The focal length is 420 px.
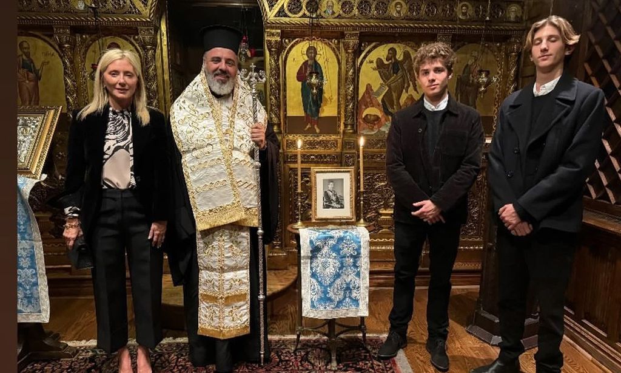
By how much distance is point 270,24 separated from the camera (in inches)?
158

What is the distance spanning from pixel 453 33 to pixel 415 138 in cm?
201

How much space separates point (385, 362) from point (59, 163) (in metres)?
3.53

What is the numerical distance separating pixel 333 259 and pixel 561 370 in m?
1.71

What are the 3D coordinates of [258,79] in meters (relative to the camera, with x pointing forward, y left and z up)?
(2.65, 0.33, 0.67)

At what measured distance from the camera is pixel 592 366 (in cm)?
283

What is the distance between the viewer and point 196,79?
101 inches

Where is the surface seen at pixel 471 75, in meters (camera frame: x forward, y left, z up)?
(4.26, -1.62, 1.12)

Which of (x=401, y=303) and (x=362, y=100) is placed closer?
(x=401, y=303)

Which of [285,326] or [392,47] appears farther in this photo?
[392,47]

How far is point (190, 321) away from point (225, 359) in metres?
0.33

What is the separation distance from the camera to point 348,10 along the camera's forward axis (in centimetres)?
404

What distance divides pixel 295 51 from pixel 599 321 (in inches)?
132

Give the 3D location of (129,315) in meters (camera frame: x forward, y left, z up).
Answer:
(3.60, 1.54, -1.10)

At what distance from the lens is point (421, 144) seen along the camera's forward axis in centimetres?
269

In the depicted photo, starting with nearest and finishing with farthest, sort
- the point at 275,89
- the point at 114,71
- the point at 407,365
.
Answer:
the point at 114,71, the point at 407,365, the point at 275,89

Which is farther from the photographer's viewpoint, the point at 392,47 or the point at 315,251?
the point at 392,47

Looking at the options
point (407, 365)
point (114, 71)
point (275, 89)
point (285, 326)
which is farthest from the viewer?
point (275, 89)

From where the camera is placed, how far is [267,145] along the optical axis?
269 centimetres

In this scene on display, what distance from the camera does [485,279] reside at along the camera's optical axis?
10.7 feet

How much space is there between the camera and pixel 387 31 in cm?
410

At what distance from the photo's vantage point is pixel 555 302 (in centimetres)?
229

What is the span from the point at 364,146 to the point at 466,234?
1.44m
